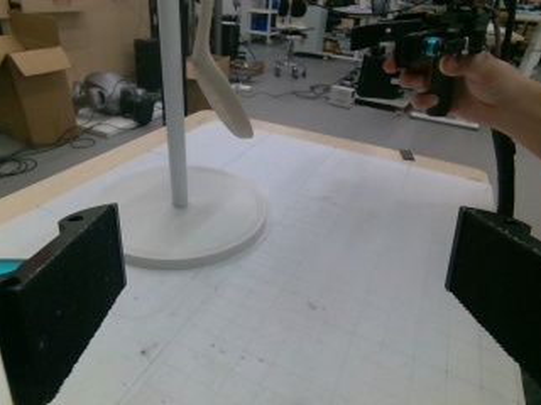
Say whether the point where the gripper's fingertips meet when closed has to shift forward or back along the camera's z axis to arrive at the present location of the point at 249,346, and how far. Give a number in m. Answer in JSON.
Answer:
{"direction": "forward", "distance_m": 0.174}

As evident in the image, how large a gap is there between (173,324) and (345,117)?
2821 mm

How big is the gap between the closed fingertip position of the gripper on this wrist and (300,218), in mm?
342

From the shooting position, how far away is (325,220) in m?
0.457

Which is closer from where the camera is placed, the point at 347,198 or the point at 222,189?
the point at 222,189

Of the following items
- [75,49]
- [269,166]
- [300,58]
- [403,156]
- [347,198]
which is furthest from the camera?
[300,58]

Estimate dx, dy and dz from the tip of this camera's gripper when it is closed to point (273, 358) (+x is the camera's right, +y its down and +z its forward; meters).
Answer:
(-0.001, 0.112, 0.168)

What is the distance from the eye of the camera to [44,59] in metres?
1.791

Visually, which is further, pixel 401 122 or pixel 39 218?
pixel 401 122

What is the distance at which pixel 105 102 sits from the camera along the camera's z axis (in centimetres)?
233.7

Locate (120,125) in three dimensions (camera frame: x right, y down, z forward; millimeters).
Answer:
(-962, -495, 2303)

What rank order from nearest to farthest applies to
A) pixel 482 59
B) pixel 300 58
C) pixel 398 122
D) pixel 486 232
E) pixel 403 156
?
1. pixel 486 232
2. pixel 482 59
3. pixel 403 156
4. pixel 398 122
5. pixel 300 58

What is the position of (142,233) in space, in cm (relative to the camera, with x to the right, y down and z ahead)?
(-13.5, 3.3, 38.0)

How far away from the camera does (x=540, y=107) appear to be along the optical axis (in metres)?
0.400

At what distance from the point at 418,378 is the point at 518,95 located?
31.0 centimetres

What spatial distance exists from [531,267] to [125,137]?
7.794ft

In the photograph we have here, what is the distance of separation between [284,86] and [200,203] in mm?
3286

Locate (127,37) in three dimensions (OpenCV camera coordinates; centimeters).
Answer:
(-116.5, -134.5, 291.5)

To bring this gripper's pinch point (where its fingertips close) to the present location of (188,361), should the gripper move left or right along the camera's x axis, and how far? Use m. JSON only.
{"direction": "left", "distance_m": 0.064}

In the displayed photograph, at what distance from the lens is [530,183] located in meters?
2.122

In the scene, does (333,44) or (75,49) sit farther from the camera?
(333,44)

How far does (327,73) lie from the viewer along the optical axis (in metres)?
4.083

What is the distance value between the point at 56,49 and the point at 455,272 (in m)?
2.250

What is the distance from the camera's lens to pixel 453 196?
0.542 m

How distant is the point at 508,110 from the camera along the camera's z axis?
1.346 feet

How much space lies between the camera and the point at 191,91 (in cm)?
261.6

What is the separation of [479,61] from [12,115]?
89.60 inches
